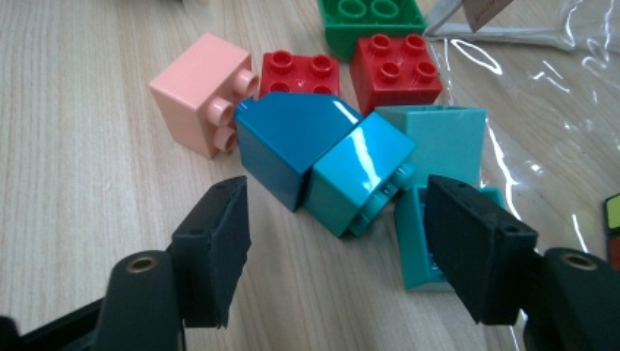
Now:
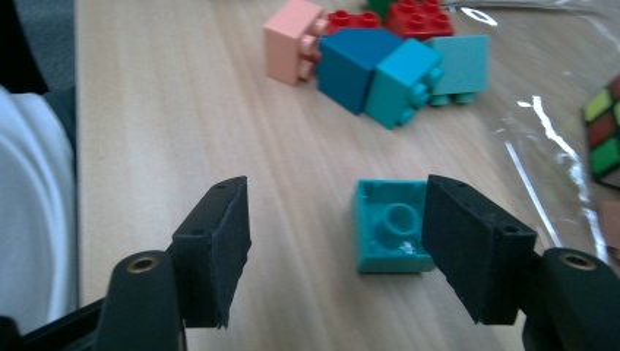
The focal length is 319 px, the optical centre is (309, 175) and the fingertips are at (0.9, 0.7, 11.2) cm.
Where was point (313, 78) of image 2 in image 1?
[237, 150]
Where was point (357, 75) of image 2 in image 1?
[288, 173]
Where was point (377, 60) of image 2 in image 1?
[316, 155]
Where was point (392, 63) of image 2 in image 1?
[337, 162]
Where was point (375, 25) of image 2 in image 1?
[329, 77]
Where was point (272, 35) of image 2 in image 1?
[164, 101]
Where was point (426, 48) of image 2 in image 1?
[394, 132]
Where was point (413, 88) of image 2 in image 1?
[367, 203]
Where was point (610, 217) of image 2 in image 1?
out of view
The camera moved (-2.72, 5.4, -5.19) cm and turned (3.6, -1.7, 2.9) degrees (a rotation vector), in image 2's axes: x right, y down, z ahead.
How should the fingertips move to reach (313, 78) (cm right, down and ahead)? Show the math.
Same point in image 1: (237, 150)
Lens distortion: small
Corrected for the turn = (237, 150) rotated by (-3.6, 1.7, -2.9) degrees = (246, 174)
Parallax in y = 174 - 78 = 96 px
Pixels from centre = 174 - 175 = -1 px
Depth = (focal length * move down - pixels from centre * move ahead) / parallax = (319 * 5.4 - (-1) * (-5.19)) / 96 = (1722.6 - 5.19) / 96 = 1717.41 / 96 = 17.9 cm
Right of the camera = (x - centre x) * depth / focal length = (313 - 309) * 17.9 / 319 = 0.2 cm
Down from the camera = (y - centre y) * depth / focal length = (78 - 175) * 17.9 / 319 = -5.4 cm
From the fingertips = (right, down, depth) - fingertips = (0.2, -5.4, 17.9) - (0.9, 0.7, 11.2) = (-0.7, -6.1, 6.7) cm
Between the fingers? no
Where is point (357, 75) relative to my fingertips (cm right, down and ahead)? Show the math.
Same point in image 1: (288, 173)
Lens distortion: small
Corrected for the turn = (288, 173) rotated by (-3.6, 1.7, -2.9) degrees = (298, 194)
Parallax in y = 194 - 75 = 119 px
Pixels from centre = 194 - 175 = 19 px
Depth = (focal length * move down - pixels from centre * move ahead) / parallax = (319 * 5.4 - 19 * (-5.19)) / 119 = (1722.6 - (-98.61)) / 119 = 1821.21 / 119 = 15.3 cm
Right of the camera = (x - centre x) * depth / focal length = (357 - 309) * 15.3 / 319 = 2.3 cm
Down from the camera = (y - centre y) * depth / focal length = (75 - 175) * 15.3 / 319 = -4.8 cm
From the fingertips = (right, down, depth) - fingertips = (2.3, -4.8, 15.3) - (0.9, 0.7, 11.2) = (1.4, -5.5, 4.1) cm
Between the fingers? no
